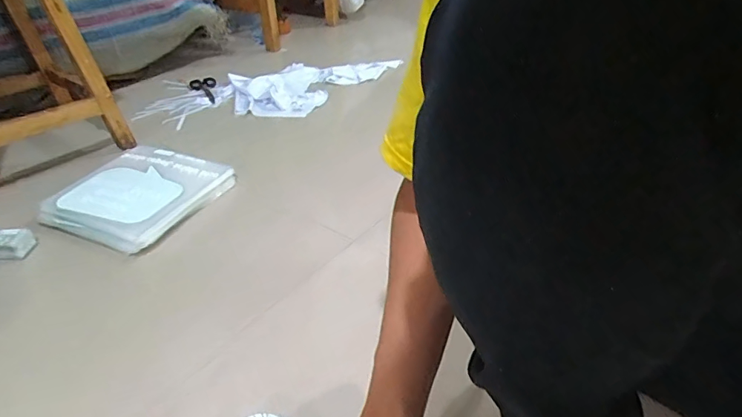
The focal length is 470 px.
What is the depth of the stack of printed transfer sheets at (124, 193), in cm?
87.3
